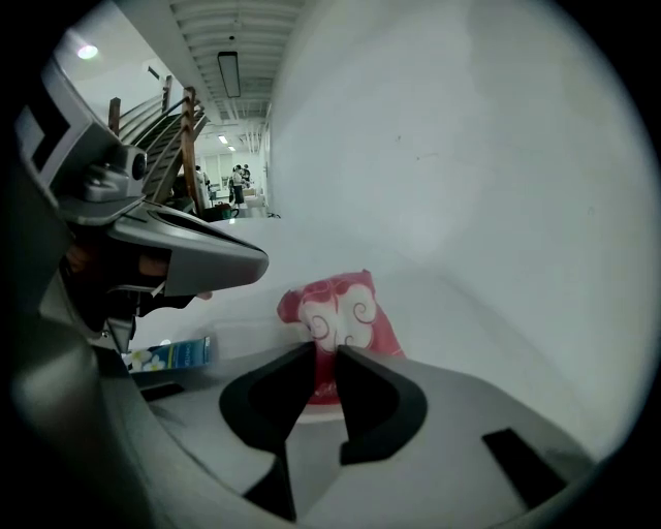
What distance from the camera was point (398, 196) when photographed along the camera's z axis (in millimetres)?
272

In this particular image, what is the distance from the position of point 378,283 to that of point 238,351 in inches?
6.64

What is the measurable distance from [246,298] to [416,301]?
0.643 ft

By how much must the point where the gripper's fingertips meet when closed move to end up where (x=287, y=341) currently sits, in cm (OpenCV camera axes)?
(-3.1, 1.8, 2.1)

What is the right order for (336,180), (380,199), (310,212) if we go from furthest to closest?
1. (310,212)
2. (336,180)
3. (380,199)

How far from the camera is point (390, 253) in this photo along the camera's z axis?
0.900 ft

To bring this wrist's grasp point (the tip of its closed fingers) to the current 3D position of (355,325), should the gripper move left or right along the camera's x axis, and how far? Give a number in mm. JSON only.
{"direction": "right", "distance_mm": 27}

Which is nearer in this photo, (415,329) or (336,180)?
(415,329)

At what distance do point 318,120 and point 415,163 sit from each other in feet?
1.707

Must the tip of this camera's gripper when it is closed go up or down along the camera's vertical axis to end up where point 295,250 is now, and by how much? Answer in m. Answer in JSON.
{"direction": "up", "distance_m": 0.075}

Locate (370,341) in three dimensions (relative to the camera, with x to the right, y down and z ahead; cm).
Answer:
(3.1, 6.0, 10.9)

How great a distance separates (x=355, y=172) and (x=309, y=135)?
1.461 feet

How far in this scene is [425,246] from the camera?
238mm

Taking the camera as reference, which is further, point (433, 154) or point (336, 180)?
point (336, 180)

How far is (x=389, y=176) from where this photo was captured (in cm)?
27.8

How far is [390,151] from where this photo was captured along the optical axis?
25.9cm

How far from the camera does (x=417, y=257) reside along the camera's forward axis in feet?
0.830

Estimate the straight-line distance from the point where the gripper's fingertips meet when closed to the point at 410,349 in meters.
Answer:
0.079

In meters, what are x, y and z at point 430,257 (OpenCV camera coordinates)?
(0.168, -0.009, 0.231)

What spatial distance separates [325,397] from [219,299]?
0.149 meters

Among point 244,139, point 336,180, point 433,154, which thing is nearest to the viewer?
point 433,154

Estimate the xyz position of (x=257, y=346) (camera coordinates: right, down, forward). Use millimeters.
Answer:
(-60, 70, 113)

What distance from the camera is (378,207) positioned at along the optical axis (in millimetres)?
324

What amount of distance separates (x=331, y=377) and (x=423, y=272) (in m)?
0.205

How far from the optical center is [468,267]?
0.175m

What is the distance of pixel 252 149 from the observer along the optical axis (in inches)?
114.25
